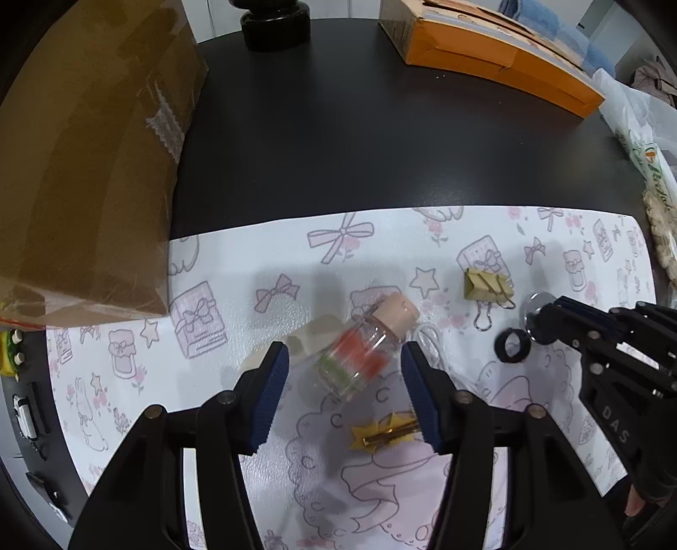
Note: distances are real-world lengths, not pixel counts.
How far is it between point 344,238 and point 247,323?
0.249 feet

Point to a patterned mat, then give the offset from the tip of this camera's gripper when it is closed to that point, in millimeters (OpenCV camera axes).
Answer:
(237, 262), offset (-64, -45, 18)

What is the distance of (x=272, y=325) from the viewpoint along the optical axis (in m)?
0.142

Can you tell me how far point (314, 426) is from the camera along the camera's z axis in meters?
0.132

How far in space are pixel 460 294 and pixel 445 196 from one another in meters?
0.067

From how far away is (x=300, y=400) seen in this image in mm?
135

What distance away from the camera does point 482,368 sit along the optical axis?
0.463ft

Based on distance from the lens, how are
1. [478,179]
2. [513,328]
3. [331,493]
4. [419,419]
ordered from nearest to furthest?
[419,419]
[331,493]
[513,328]
[478,179]

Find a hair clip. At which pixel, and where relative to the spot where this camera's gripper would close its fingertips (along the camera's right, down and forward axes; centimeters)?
[387, 432], offset (2.5, 5.2, -0.1)

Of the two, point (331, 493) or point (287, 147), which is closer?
point (331, 493)

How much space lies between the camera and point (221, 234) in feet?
0.497

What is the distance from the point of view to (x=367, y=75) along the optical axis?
18.6 cm

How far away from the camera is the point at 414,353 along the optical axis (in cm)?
10.3

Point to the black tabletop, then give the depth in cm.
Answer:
[360,140], 16.9 cm

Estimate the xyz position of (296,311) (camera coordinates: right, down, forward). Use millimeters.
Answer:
(-27, 18, 144)

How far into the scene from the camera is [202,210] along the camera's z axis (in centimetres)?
15.4

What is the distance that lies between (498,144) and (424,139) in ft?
0.249

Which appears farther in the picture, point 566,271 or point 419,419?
point 566,271

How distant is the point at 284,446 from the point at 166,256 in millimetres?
141

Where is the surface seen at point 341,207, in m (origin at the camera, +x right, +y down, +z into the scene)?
(-0.002, -0.045, 0.158)
